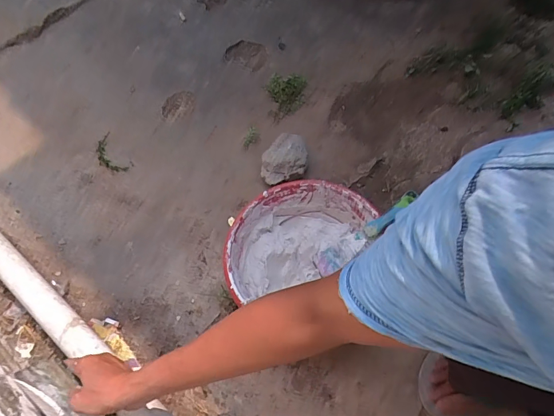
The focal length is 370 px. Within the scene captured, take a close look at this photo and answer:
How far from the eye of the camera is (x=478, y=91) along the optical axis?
83.7cm

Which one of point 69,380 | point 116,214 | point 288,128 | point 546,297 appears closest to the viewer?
point 546,297

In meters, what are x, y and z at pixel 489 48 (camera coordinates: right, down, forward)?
(0.510, -0.382, 0.894)

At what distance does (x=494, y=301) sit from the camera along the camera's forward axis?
0.19 meters

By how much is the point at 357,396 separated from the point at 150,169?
58.1cm

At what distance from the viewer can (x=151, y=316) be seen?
25.18 inches

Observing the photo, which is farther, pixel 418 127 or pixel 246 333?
pixel 418 127

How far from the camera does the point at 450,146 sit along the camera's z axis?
77.2cm

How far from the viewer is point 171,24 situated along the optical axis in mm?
1006

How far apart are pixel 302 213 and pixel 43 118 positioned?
26.39 inches

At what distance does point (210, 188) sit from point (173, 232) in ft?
0.38

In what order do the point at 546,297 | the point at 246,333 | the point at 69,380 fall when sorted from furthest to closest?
the point at 69,380 > the point at 246,333 > the point at 546,297

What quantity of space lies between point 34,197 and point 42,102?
0.27 metres

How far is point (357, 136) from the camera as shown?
81.4 cm

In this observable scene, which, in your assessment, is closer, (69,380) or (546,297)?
(546,297)

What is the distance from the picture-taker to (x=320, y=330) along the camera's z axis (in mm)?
349

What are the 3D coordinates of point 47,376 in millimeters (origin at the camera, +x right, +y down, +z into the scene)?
(-297, 218, 481)

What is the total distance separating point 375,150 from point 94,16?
872mm

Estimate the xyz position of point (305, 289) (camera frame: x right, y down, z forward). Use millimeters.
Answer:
(28, 81, 373)

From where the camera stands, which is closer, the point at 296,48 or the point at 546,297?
the point at 546,297

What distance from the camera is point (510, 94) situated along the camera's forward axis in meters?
0.81

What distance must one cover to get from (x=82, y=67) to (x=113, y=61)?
0.245ft

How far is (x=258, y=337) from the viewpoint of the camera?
14.66 inches
